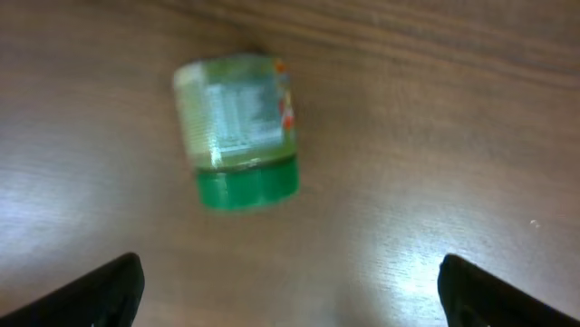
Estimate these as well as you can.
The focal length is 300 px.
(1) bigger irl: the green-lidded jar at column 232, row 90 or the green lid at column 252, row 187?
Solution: green-lidded jar
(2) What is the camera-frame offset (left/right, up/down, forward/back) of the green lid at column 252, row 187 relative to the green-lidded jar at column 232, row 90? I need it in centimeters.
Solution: 1 to the right, 5 down, 1 forward
